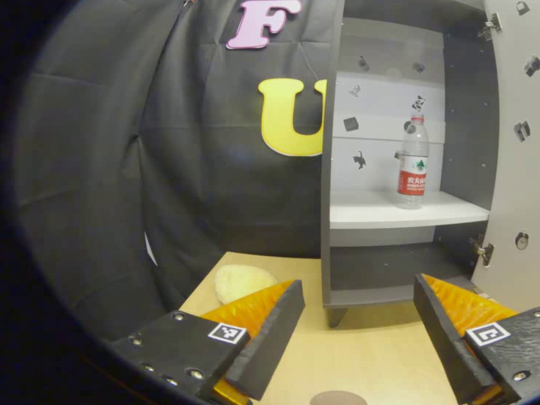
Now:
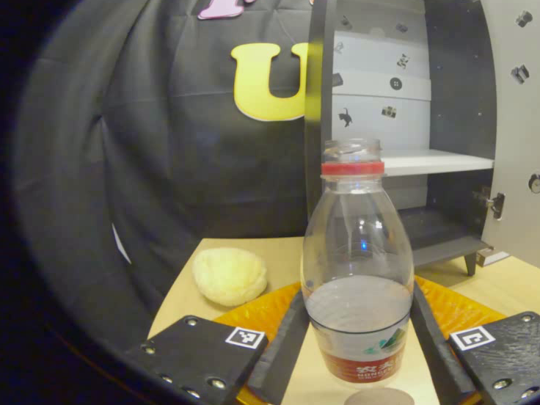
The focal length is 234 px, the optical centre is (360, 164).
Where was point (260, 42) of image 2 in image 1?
[285, 78]
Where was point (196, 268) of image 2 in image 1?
[218, 280]
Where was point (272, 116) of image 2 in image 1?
[295, 151]
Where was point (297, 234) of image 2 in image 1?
[313, 256]
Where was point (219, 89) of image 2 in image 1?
[247, 122]
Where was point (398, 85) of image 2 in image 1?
[411, 129]
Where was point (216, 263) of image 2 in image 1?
[234, 277]
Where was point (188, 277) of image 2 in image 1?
[210, 285]
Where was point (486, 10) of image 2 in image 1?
[496, 53]
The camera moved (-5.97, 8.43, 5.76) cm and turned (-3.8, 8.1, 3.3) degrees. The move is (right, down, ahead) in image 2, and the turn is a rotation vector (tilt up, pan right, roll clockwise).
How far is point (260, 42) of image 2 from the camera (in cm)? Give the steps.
Match in image 1: (285, 78)
Lens distortion: too large to triangulate
Estimated depth ≈ 66.4 cm
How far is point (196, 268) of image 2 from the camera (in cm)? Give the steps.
Match in image 1: (218, 280)
Lens distortion: too large to triangulate
Estimated depth ≈ 38.1 cm
